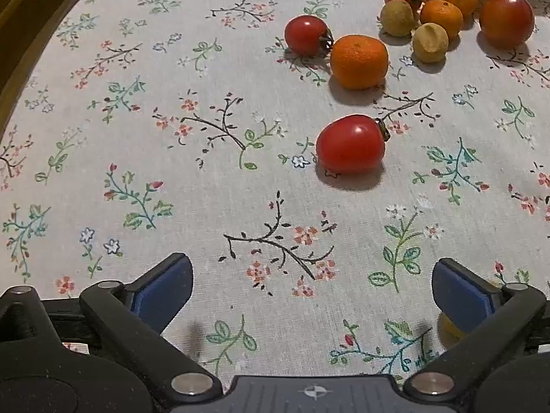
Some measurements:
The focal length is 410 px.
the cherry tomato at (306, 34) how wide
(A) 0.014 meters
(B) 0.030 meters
(B) 0.030 meters
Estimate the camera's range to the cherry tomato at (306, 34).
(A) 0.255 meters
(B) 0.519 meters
(A) 0.255 meters
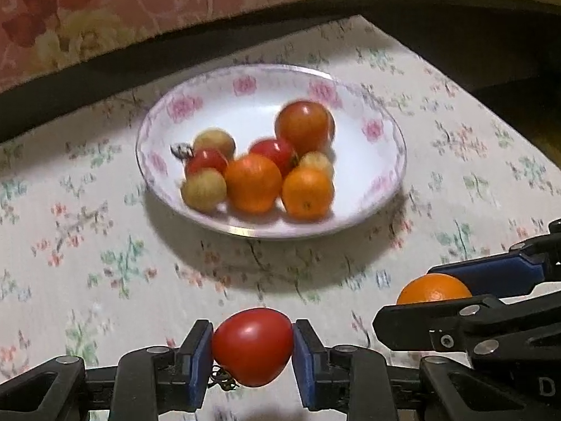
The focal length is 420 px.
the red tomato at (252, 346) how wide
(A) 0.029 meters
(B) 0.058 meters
(A) 0.029 meters
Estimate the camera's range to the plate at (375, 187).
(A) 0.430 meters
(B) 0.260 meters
(B) 0.260 meters
